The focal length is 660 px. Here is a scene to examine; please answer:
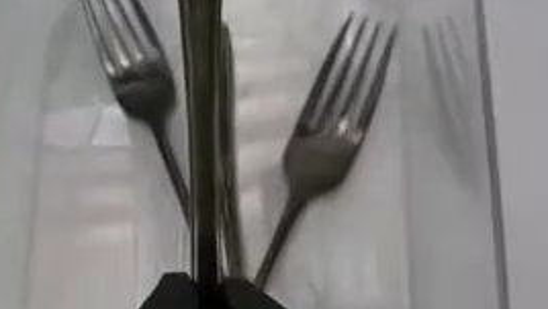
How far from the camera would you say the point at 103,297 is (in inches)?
8.78

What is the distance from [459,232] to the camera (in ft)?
0.78

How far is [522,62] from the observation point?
257 millimetres

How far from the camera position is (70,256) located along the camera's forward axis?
22.6cm

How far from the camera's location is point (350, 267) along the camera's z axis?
0.24m

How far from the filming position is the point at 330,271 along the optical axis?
238 mm

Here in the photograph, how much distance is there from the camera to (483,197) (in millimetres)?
241

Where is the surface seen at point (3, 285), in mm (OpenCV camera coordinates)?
(-96, 46, 221)

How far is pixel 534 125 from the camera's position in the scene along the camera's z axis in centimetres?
24.9

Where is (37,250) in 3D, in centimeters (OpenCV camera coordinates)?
(-8.4, 3.4, 22.6)

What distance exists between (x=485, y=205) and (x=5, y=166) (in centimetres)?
17.1

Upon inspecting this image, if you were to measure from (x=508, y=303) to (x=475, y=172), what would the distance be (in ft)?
0.15

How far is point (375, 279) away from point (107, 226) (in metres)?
0.10

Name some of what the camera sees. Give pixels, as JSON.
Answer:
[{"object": "dark utensil", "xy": [193, 5]}]
